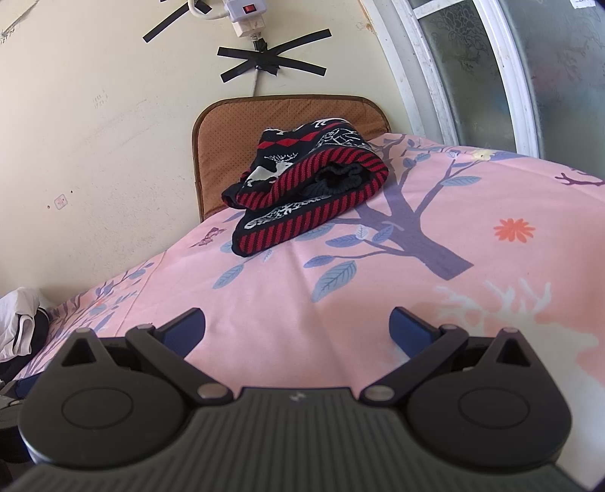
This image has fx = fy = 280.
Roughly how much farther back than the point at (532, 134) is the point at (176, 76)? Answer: About 74mm
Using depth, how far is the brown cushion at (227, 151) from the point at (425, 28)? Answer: About 413mm
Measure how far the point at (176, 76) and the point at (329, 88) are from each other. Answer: About 252mm
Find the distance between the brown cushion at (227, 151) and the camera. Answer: About 406mm
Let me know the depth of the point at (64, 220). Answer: About 400mm
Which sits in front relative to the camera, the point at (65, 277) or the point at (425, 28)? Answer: The point at (425, 28)
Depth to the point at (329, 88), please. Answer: About 407mm
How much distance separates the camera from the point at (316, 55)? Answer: About 387mm
